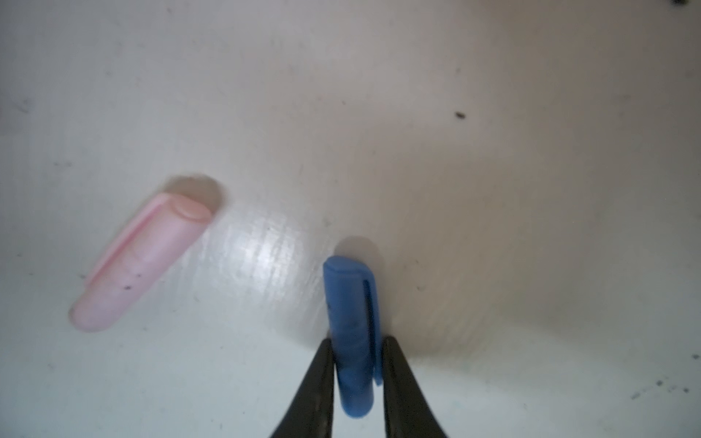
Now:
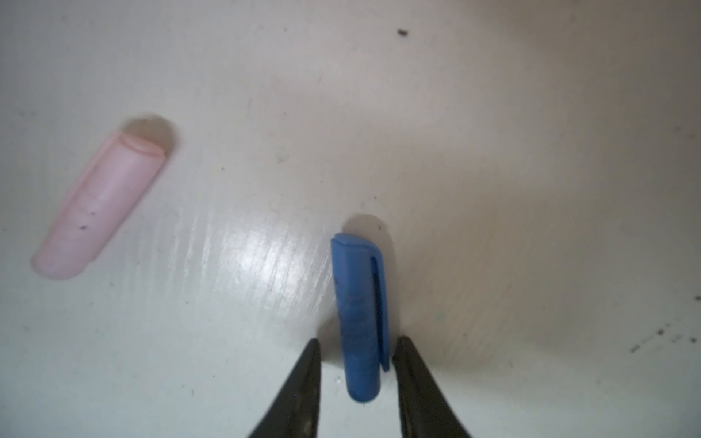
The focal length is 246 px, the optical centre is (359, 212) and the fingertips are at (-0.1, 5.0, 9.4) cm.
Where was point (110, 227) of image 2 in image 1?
[150, 281]
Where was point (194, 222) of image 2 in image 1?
[232, 274]
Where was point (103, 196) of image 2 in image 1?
[149, 258]
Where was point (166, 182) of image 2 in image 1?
[209, 237]
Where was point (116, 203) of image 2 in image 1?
[161, 264]
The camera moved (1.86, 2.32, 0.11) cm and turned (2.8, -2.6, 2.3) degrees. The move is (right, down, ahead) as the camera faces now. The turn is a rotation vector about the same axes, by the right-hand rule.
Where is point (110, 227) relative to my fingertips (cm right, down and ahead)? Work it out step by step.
Same point in image 1: (150, 281)
Lens distortion: small
Without the rotation = (150, 281) rotated by (-2.8, 2.6, -2.3) degrees = (169, 299)
Disparity in y = 299 - 227 = 72 px
Pixels from centre = 299 - 212 = 87 px
Depth = (focal length * move down - pixels from centre * move ahead) / disparity = (246 * 2.32 - 87 * 0.11) / 72 = (570.72 - 9.57) / 72 = 561.15 / 72 = 7.8 cm
Right of the camera = (x - centre x) * depth / focal length = (110 - 359) * 7.8 / 246 = -7.9 cm
Down from the camera = (y - centre y) * depth / focal length = (227 - 212) * 7.8 / 246 = 0.5 cm
From the fingertips = (right, down, depth) - fingertips = (-7.9, 0.5, 7.8) - (-0.1, 5.0, 9.4) = (-7.8, -4.5, -1.6) cm
Is that point where the fingertips would close? no
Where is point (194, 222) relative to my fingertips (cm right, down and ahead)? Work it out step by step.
Same point in image 1: (232, 274)
Lens distortion: small
Without the rotation = (232, 274) rotated by (-2.8, 2.6, -2.3) degrees = (247, 290)
Disparity in y = 290 - 222 = 68 px
Pixels from centre = 290 - 212 = 78 px
Depth = (focal length * move down - pixels from centre * move ahead) / disparity = (246 * 2.32 - 78 * 0.11) / 68 = (570.72 - 8.58) / 68 = 562.14 / 68 = 8.3 cm
Right of the camera = (x - centre x) * depth / focal length = (194 - 359) * 8.3 / 246 = -5.6 cm
Down from the camera = (y - centre y) * depth / focal length = (222 - 212) * 8.3 / 246 = 0.3 cm
From the fingertips = (right, down, depth) - fingertips = (-5.6, 0.3, 8.3) - (-0.1, 5.0, 9.4) = (-5.5, -4.7, -1.1) cm
Is that point where the fingertips would close? no
